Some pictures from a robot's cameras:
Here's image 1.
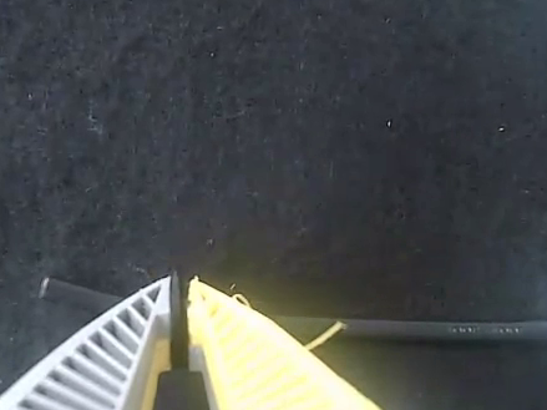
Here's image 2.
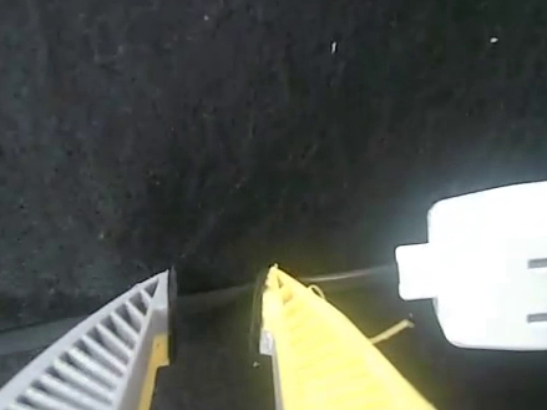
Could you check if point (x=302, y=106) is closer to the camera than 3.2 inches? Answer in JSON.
{"estimate": false}
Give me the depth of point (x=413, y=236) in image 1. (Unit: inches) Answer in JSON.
{"estimate_in": 6.2}
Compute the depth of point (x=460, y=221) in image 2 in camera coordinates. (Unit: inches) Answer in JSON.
{"estimate_in": 4.6}
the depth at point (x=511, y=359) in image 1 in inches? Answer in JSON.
{"estimate_in": 5.9}
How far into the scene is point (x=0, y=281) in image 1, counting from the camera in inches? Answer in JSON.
{"estimate_in": 5.5}
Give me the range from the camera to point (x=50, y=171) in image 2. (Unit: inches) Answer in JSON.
{"estimate_in": 4.4}
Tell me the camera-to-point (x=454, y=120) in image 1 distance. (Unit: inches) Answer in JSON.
{"estimate_in": 6.7}
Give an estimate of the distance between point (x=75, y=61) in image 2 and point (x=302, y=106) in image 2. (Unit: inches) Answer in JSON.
{"estimate_in": 1.8}
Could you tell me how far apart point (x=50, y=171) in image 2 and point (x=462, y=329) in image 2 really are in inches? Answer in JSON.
{"estimate_in": 3.5}
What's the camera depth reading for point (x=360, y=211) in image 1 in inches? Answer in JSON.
{"estimate_in": 6.2}
